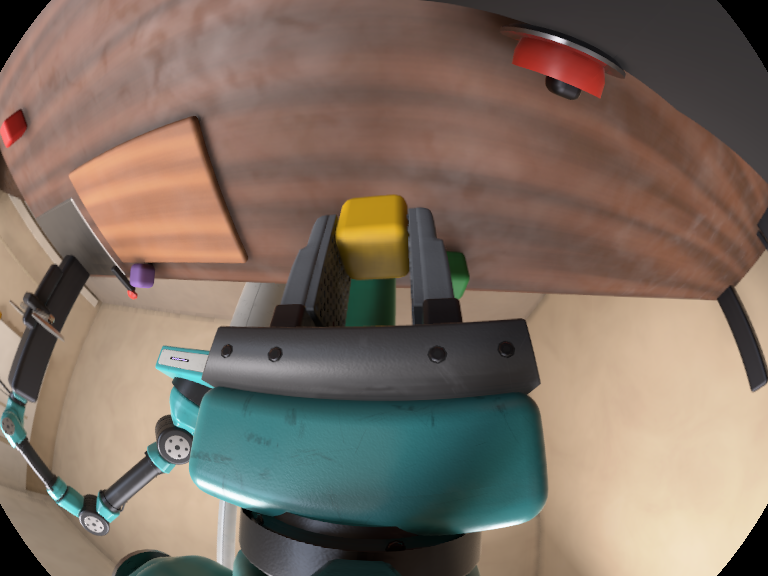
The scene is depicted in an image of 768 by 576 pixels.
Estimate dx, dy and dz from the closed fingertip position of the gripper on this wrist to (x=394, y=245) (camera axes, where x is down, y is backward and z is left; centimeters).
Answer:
(0.6, 2.2, -0.8)

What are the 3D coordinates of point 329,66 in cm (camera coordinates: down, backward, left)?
(-12.7, -11.3, 3.1)

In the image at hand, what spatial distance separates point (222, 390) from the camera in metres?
0.06

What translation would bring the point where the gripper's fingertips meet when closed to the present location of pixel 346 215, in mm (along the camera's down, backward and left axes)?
(-9, 16, 13)

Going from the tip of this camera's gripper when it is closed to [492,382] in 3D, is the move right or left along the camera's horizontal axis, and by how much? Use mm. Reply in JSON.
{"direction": "right", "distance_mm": 29}

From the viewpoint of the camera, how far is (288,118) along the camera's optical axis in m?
0.14

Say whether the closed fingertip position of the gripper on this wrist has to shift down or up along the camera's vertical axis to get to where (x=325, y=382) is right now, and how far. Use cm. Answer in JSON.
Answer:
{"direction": "down", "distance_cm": 4.6}

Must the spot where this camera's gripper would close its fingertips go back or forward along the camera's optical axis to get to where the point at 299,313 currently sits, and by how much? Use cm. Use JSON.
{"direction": "back", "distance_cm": 4.8}

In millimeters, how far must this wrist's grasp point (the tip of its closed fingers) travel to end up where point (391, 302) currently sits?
60

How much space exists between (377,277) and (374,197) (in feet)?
0.12

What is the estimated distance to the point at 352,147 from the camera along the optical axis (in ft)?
0.52

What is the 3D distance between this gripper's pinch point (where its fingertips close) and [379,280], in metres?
0.06

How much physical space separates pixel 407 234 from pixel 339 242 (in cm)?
2.8

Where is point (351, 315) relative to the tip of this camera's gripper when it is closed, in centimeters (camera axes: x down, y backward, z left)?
(4.0, -3.4, 1.7)

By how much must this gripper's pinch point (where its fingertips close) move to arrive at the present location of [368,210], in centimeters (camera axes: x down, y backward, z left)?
(-1.1, 1.6, 0.4)

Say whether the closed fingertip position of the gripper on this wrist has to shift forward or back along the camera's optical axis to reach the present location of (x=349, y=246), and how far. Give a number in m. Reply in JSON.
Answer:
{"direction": "back", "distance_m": 0.021}

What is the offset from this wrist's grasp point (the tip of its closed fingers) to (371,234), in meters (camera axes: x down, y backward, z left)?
(0.001, 0.024, 0.002)

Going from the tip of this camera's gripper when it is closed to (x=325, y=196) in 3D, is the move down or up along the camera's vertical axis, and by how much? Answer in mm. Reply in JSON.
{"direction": "up", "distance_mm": 46}

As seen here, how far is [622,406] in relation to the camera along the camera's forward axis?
0.77m

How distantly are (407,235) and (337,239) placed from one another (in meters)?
0.03
